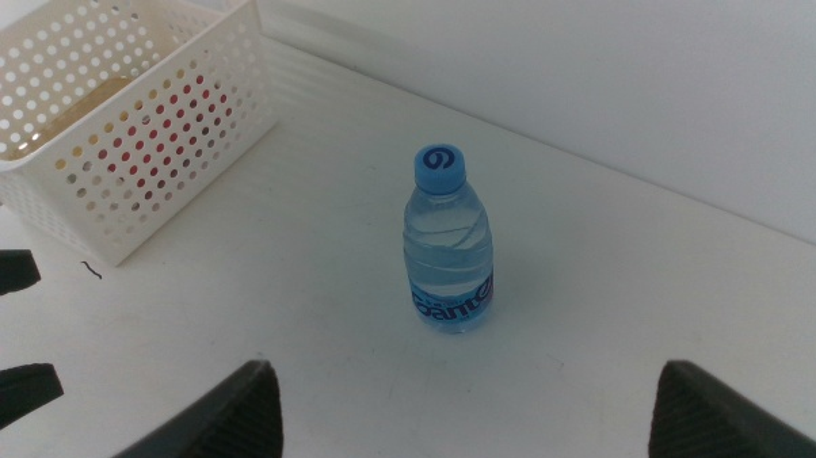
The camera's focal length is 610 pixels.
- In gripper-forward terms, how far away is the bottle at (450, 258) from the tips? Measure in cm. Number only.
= 28.1
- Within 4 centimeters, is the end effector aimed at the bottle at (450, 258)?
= no
